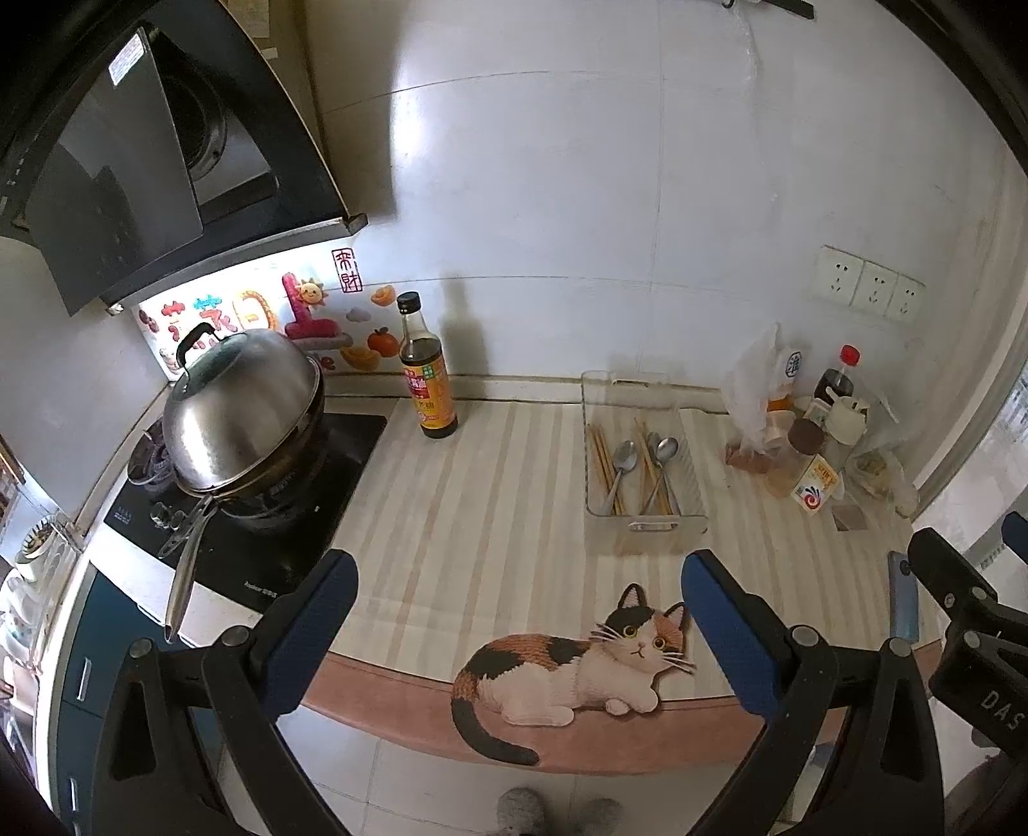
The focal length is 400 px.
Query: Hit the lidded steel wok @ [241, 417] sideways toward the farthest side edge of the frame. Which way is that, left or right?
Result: right
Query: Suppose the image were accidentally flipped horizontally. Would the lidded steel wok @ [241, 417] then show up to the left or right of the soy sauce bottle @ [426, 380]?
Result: right
